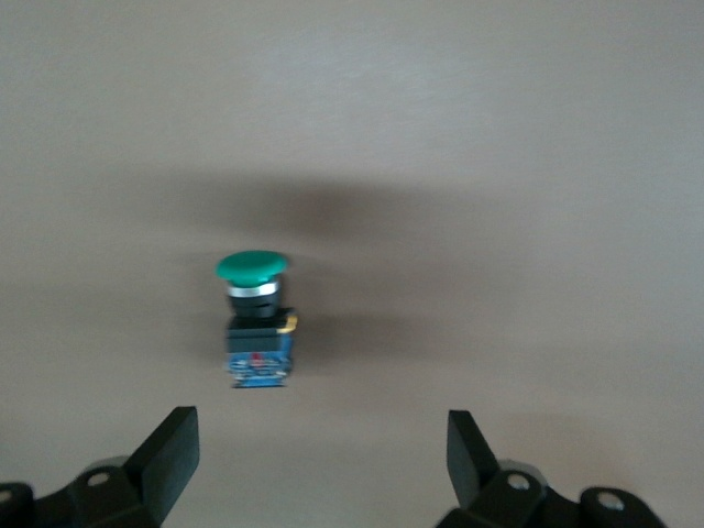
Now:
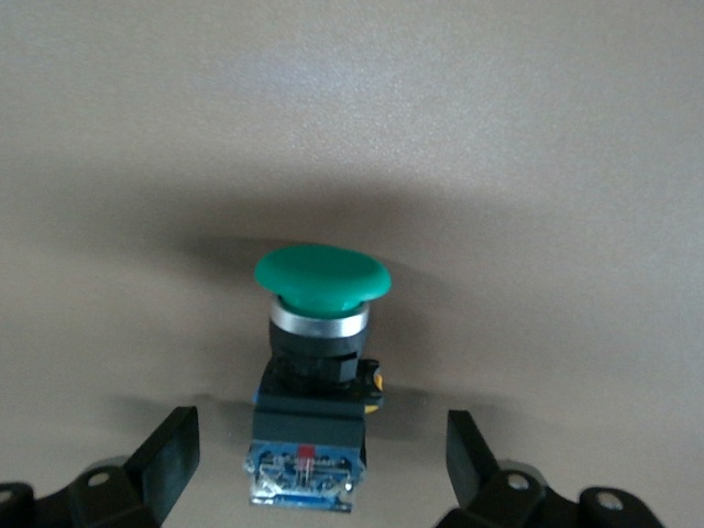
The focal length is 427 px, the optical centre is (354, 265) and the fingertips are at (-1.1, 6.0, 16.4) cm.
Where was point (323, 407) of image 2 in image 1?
[260, 332]
